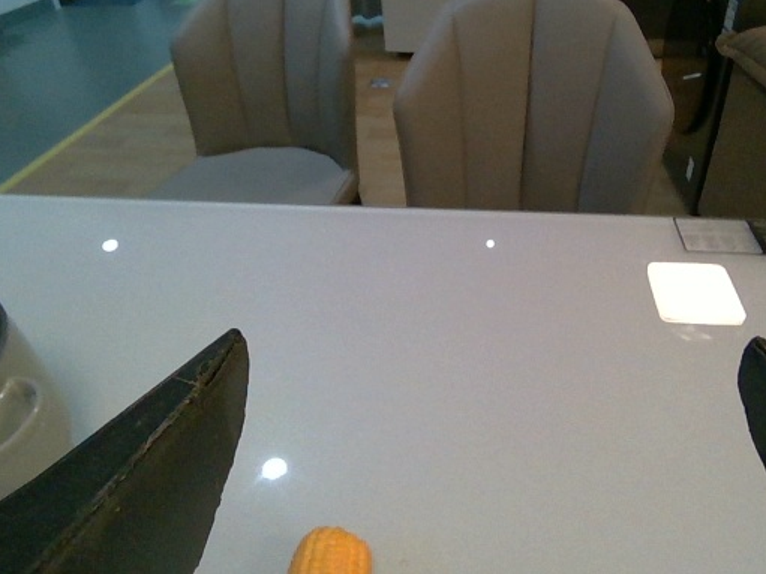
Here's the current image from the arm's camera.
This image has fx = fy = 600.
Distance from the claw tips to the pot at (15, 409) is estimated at 16.5 in.
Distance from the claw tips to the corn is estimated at 12.7 in.
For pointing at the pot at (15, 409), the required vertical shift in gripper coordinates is down.
